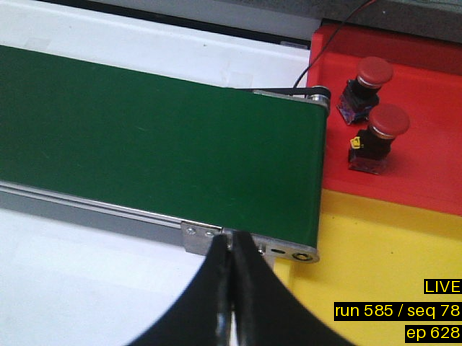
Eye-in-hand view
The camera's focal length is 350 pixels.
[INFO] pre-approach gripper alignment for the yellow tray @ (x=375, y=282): right: 5.2 in, down: 5.9 in
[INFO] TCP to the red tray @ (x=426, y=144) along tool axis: 12.1 in
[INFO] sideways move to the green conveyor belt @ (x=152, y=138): left: 2.9 in
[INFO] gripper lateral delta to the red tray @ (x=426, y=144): right: 9.0 in
